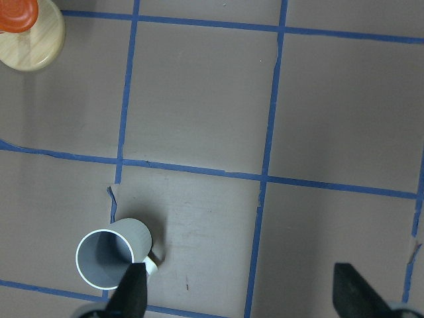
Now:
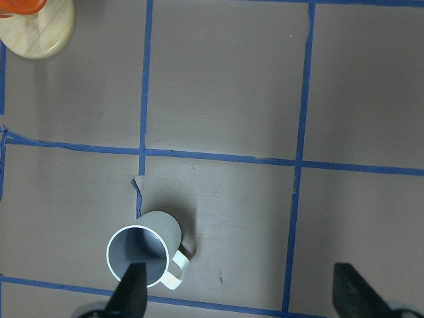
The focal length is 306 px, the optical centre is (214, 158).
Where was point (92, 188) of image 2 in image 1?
[70, 194]
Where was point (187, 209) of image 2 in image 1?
[159, 217]
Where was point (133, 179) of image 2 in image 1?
[109, 187]
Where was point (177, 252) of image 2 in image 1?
[146, 258]
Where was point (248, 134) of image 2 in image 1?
[218, 149]
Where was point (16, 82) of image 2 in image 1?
[5, 91]
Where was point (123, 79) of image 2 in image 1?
[105, 93]
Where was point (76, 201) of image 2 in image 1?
[54, 206]
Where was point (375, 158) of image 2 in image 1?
[335, 176]
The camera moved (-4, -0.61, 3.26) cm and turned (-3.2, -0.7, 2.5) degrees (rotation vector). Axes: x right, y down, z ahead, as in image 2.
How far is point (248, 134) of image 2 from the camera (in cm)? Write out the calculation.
In image 1: (218, 149)
Lens distortion: small
With the camera's turn undone = (218, 149) rotated by (3.2, 0.7, -2.5) degrees = (221, 132)
Shift in x = 221 - 248 = -27 px
Pixels from centre = 221 - 214 = 7 px
Depth = (focal length * move right - pixels from centre * move ahead) / shift = (306 * (-4) - 7 * 3.26) / (-27) = (-1224 - 22.82) / (-27) = -1246.82 / (-27) = 46.2 cm
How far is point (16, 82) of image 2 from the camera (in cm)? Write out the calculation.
In image 1: (5, 91)
Lens distortion: small
With the camera's turn undone = (5, 91) rotated by (3.2, 0.7, -2.5) degrees = (5, 83)
Shift in x = 5 - 16 = -11 px
Pixels from centre = 5 - 214 = -209 px
Depth = (focal length * move right - pixels from centre * move ahead) / shift = (306 * (-4) - (-209) * 3.26) / (-11) = (-1224 - (-681.34)) / (-11) = -542.66 / (-11) = 49.3 cm
